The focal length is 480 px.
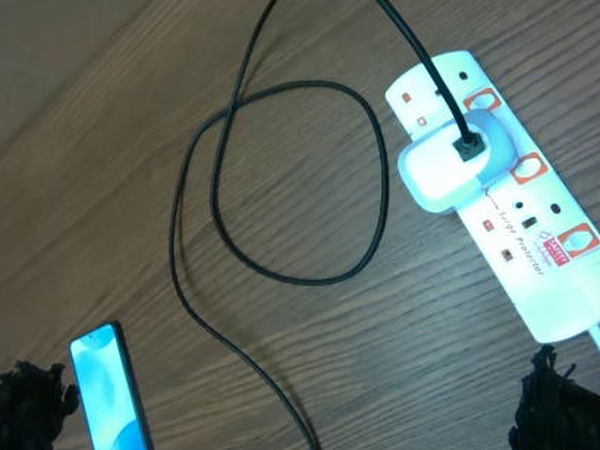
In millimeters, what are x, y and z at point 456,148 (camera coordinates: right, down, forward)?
(97, -47, 294)

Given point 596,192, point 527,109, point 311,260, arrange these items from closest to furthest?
point 596,192 < point 527,109 < point 311,260

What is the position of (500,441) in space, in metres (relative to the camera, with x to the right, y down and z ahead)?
(0.137, 0.148, 0.327)

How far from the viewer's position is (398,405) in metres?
0.36

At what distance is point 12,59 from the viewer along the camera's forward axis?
504 mm

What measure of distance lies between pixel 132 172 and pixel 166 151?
5.0 centimetres

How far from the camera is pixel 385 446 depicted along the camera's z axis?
14.29 inches

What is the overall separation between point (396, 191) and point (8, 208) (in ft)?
1.65

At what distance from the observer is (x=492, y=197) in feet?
1.03

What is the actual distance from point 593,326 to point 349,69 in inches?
10.14

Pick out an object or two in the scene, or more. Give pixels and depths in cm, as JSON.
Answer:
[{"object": "white adaptor", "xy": [449, 166], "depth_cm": 29.8}, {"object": "socket", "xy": [549, 255], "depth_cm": 29.7}]

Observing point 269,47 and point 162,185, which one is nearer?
point 269,47

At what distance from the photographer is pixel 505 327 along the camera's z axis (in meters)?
0.33

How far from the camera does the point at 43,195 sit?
1.863 feet

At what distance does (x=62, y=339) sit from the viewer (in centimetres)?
53.6

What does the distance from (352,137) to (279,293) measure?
0.15 m

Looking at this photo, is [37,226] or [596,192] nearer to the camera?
[596,192]

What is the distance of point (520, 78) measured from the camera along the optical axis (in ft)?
1.10
